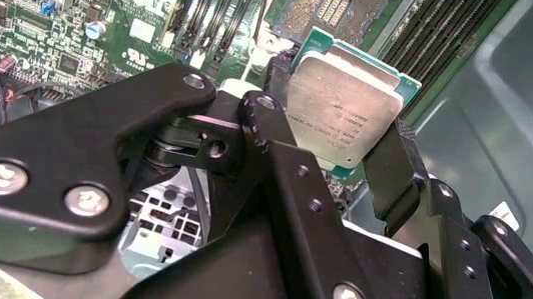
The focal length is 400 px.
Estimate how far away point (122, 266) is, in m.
0.066
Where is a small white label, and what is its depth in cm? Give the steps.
Position in the image: (504, 210)
Endpoints: (496, 207), (518, 228)
Apparent size = sqrt((518 - 496)**2 + (228 - 207)**2) = 30 px
Physical size ~ 1.3 cm
Distance from the camera = focal length * physical size / apparent size = 400 * 1.3 / 30 = 17.3 cm
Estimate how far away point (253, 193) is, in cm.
9.2
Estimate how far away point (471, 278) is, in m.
0.086
